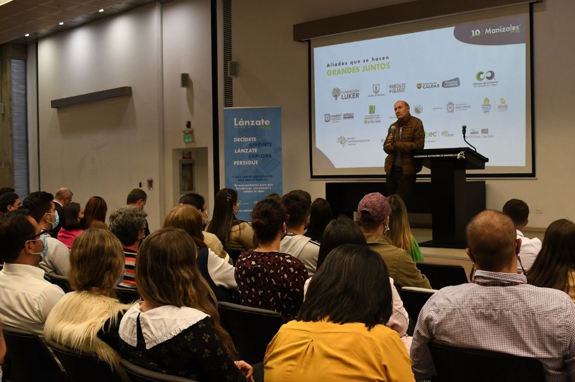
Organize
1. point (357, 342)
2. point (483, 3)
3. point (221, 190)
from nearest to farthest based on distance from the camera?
point (357, 342)
point (221, 190)
point (483, 3)

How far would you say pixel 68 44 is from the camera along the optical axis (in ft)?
45.4

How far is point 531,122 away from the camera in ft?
23.7

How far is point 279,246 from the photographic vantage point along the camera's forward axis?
3131mm

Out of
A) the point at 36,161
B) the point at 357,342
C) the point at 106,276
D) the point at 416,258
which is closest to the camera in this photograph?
the point at 357,342

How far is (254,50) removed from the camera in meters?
10.2

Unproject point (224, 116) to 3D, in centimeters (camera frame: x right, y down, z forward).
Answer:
(-100, -119, 937)

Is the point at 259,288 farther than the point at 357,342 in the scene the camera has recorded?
Yes

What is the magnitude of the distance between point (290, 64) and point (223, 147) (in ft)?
6.71

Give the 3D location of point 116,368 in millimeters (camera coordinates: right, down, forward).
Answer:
(-596, 621, 2035)

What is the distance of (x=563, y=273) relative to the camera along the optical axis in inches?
103

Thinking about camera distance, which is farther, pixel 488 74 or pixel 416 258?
pixel 488 74

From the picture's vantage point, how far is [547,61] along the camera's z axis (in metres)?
7.12

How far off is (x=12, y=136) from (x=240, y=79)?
7.48 metres

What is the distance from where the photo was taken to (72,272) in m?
2.35

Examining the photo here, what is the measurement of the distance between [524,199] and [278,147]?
3734mm

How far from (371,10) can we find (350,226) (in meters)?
6.59

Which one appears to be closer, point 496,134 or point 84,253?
point 84,253

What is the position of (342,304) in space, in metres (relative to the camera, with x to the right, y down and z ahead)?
(0.16, 0.32, 1.65)

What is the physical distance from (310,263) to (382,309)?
1.66m

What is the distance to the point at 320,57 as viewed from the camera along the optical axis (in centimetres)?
928

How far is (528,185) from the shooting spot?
7.32 meters

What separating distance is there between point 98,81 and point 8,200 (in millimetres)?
7282
